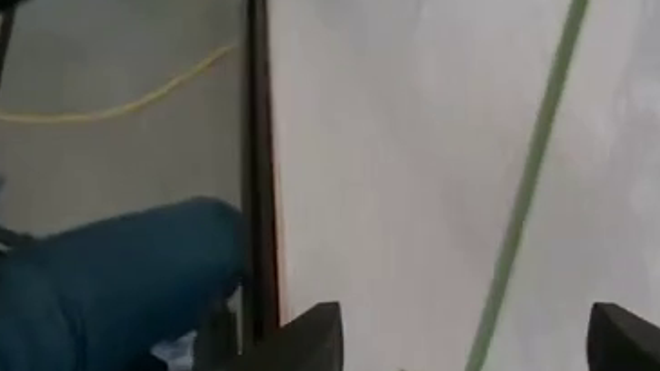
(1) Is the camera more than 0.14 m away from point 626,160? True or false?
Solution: True
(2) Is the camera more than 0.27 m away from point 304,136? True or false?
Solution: True
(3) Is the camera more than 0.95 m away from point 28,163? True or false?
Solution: True
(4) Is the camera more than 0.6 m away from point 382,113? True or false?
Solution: False
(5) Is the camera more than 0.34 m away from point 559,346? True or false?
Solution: False
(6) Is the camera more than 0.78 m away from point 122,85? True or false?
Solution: True
